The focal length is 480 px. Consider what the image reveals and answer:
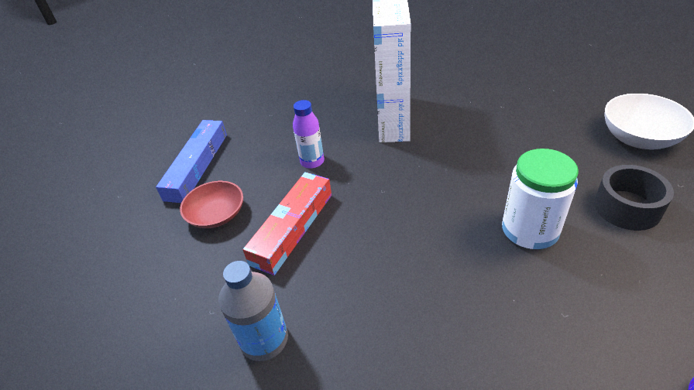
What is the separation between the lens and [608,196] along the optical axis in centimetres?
71.2

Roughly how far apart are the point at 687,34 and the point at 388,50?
0.802 metres

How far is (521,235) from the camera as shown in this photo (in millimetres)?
690

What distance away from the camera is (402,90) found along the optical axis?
2.739 feet

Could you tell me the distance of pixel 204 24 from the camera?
1.380 m

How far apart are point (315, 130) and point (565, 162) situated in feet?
1.322

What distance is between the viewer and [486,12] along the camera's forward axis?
127.8cm

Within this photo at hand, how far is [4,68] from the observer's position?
1288 mm

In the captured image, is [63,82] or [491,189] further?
[63,82]

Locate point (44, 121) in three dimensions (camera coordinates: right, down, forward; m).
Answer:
(-0.681, -0.165, 1.076)

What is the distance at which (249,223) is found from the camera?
2.606ft

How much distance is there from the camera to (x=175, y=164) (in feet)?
2.840

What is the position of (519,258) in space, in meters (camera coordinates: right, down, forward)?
(0.251, 0.092, 0.697)

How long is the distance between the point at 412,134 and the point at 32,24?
1.313 m

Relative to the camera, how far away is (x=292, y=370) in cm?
60.3

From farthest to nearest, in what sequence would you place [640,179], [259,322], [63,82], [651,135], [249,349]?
[63,82] > [651,135] > [640,179] > [249,349] > [259,322]

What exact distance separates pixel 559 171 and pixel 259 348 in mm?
451

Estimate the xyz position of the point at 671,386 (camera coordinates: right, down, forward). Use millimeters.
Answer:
(374, 221, 550)

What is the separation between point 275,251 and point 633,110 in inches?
27.88

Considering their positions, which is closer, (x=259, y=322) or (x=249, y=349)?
(x=259, y=322)

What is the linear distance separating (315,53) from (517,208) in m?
0.720

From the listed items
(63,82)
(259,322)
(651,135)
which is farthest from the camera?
(63,82)
